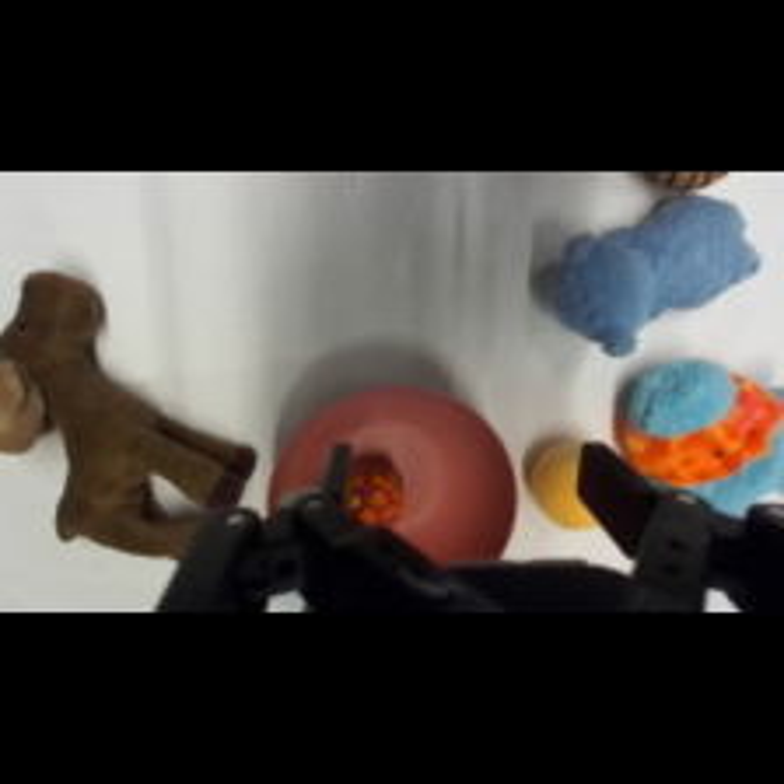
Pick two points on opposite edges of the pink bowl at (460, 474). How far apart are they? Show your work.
Physical span ≈ 16.4 cm
Edge pixels: (297, 433), (517, 503)
Span in pixels = √((517 - 297)² + (503 - 433)²) = 231 px
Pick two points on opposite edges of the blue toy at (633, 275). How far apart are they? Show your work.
Physical span ≈ 14.4 cm
Edge pixels: (565, 320), (736, 210)
Span in pixels = √((736 - 565)² + (320 - 210)²) = 203 px
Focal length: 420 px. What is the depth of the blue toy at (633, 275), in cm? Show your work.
Distance = focal length × physical span / span in pixels = 420 × 14.4 / 203 = 29.8 cm
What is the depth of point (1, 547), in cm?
33.5
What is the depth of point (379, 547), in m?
0.085
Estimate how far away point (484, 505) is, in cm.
32.7
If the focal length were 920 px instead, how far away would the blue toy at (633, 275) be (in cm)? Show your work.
Distance = focal length × physical span / span in pixels = 920 × 14.4 / 203 = 65.3 cm
